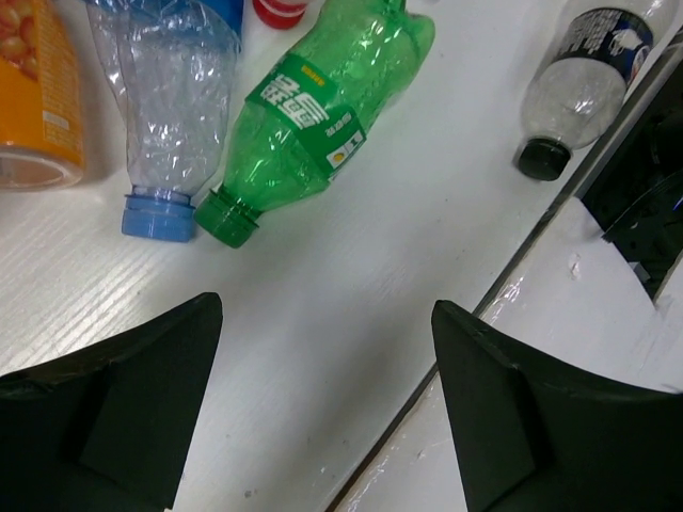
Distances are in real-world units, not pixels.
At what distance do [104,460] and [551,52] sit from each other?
1.247 feet

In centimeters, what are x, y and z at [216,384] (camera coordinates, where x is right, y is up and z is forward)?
(-6.9, -6.9, 23.0)

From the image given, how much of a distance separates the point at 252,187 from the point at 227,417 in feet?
0.42

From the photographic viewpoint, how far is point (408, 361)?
10.60 inches

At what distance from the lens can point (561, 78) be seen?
279mm

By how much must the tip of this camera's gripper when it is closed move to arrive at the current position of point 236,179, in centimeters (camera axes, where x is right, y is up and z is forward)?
(-4.7, 5.7, 6.2)

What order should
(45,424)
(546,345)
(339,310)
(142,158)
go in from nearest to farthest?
1. (45,424)
2. (142,158)
3. (339,310)
4. (546,345)

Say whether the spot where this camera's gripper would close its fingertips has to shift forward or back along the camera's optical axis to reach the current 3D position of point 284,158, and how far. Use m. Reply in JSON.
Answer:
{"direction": "forward", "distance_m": 0.055}

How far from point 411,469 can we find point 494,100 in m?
0.26

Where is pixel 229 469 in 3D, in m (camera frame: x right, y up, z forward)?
(-0.062, -0.116, 0.230)

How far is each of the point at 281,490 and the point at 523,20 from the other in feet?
1.21

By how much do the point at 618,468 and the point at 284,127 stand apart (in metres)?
0.18

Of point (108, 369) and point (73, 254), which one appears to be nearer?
point (108, 369)

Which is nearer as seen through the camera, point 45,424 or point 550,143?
point 45,424

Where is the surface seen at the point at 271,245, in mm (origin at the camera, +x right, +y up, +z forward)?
(-41, 8, 244)

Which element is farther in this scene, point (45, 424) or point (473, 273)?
point (473, 273)

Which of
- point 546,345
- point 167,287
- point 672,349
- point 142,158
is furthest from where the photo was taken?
point 672,349

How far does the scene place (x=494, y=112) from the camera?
30.2 centimetres

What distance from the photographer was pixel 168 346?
0.352 ft

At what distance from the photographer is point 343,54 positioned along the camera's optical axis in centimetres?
20.2

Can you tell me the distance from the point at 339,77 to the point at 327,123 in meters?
0.02

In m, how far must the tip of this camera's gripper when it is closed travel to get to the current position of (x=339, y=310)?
0.11

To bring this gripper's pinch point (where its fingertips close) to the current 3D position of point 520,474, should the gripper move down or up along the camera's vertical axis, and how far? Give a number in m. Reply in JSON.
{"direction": "down", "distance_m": 0.022}

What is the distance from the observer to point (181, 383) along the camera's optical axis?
0.12 metres

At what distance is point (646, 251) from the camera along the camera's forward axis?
1.108 ft

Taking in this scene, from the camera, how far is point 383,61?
211 mm

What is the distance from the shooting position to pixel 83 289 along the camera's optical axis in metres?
0.21
